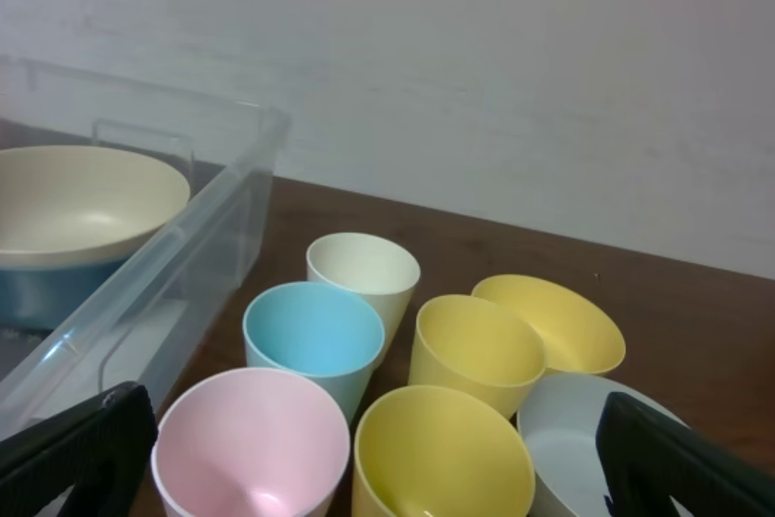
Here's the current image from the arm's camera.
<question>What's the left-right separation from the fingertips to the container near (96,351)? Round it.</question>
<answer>Estimate: 10 centimetres left.</answer>
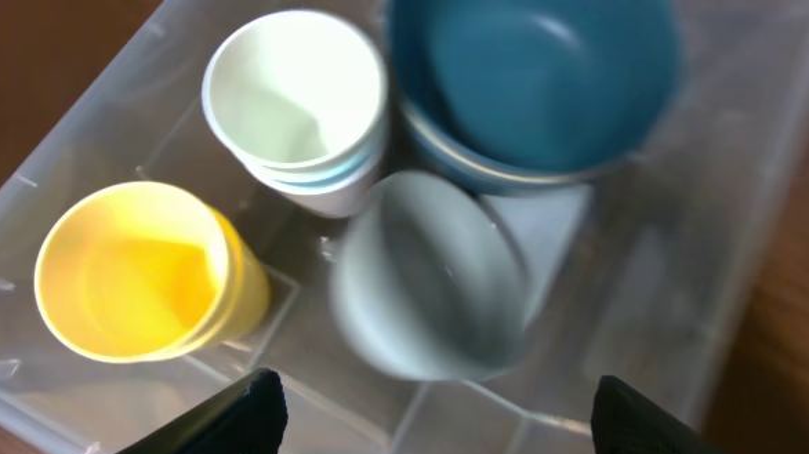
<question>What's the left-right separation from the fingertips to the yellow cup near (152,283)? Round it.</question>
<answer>Estimate: 15 centimetres left.</answer>
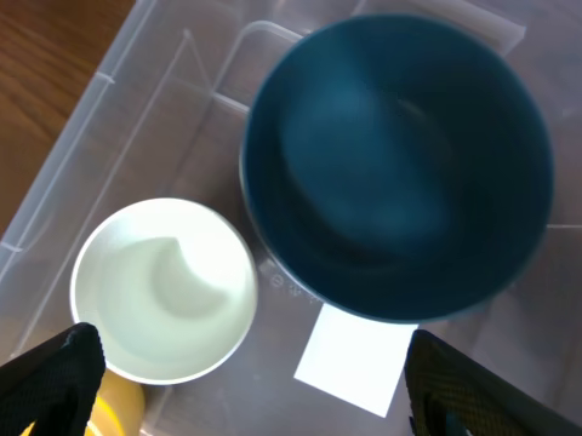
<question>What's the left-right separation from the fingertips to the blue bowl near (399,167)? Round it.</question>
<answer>Estimate: 10 centimetres right.</answer>
